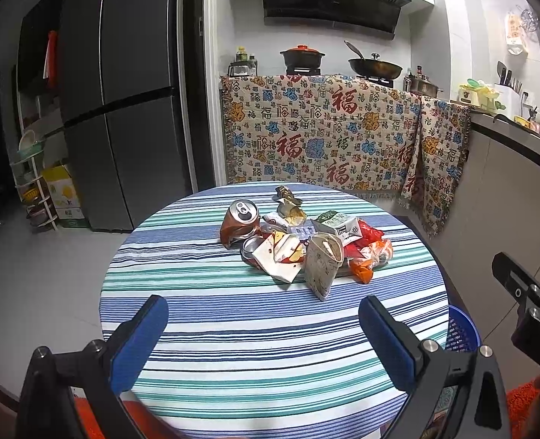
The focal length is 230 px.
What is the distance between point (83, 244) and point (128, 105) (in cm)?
104.4

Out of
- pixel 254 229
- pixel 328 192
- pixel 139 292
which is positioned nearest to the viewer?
pixel 139 292

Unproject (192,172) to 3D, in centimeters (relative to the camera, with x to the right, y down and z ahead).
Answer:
(-36.1, -22.4, 101.8)

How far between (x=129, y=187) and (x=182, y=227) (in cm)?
85.2

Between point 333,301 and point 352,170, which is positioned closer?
point 333,301

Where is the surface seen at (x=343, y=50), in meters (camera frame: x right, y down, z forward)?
(0.502, -1.128, 1.173)

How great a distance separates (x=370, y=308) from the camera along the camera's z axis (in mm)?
94

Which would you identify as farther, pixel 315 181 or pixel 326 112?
pixel 315 181

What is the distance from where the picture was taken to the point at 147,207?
3.740 ft

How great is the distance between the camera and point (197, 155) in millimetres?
974

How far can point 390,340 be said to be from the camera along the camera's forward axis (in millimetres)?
72

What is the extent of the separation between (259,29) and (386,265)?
153.0 cm

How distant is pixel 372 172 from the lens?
1.042 meters

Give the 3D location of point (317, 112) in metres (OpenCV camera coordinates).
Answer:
(0.208, -0.462, 0.907)

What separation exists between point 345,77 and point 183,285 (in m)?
1.071

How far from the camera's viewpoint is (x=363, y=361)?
22.7cm

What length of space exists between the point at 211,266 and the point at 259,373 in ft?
0.672

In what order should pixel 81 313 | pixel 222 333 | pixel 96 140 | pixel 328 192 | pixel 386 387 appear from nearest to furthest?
pixel 386 387
pixel 222 333
pixel 328 192
pixel 81 313
pixel 96 140

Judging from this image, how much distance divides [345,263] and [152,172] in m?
1.022

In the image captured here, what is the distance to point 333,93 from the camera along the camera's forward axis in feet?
2.798

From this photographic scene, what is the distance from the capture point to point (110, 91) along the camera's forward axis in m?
0.790

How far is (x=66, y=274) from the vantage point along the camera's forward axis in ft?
3.238

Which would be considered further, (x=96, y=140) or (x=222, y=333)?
(x=96, y=140)
